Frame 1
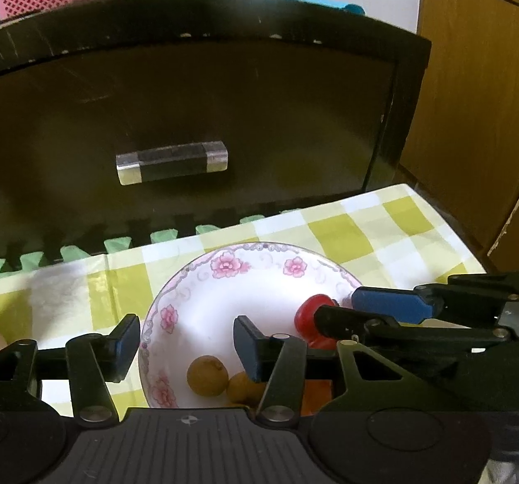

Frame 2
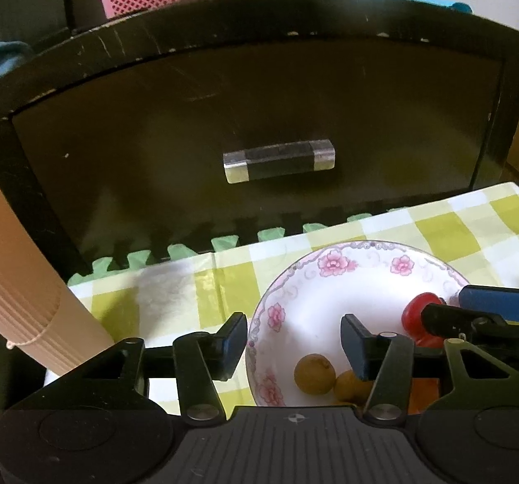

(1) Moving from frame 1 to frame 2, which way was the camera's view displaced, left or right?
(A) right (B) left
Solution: (B)
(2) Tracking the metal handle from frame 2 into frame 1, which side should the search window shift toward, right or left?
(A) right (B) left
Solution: (B)
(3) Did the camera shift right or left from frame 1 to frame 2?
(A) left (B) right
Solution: (A)
